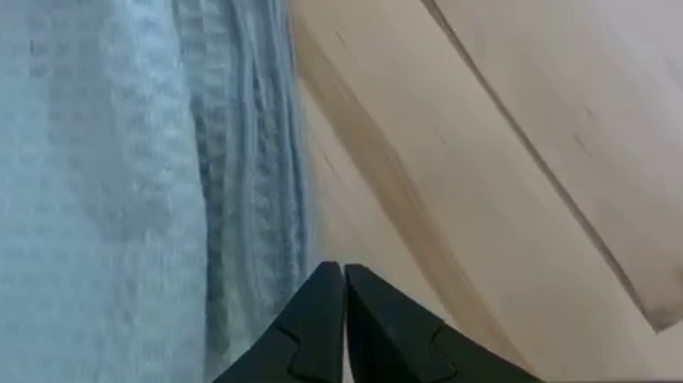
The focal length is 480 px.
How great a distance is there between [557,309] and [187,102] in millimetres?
117

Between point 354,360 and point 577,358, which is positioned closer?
point 354,360

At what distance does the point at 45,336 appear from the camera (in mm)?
126

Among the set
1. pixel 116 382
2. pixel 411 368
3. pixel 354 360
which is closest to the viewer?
pixel 411 368

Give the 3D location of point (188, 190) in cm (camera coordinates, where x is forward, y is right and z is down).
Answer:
(12.9, -4.2, 0.0)

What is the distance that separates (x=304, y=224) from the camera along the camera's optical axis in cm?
13.4

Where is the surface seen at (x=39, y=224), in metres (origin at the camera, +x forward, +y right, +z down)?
(0.131, -0.086, 0.009)

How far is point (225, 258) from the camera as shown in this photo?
13.2 centimetres

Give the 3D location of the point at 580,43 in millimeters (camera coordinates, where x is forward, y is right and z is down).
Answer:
(144, 68, -43)

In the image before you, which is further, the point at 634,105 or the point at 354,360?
the point at 634,105

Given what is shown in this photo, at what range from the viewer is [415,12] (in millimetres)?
149

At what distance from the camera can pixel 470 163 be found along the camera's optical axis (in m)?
0.142

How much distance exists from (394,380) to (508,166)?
0.285ft

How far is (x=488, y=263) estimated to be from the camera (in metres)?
0.138

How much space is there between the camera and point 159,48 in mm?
133

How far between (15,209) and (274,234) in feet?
0.250

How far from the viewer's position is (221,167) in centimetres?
13.4

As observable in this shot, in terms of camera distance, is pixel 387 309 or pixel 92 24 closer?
pixel 387 309

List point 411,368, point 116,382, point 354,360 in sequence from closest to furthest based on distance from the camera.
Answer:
1. point 411,368
2. point 354,360
3. point 116,382

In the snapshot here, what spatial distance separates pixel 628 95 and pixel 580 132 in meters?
0.017

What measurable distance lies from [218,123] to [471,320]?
0.295ft

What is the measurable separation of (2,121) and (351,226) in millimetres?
110

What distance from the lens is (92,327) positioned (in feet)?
0.412
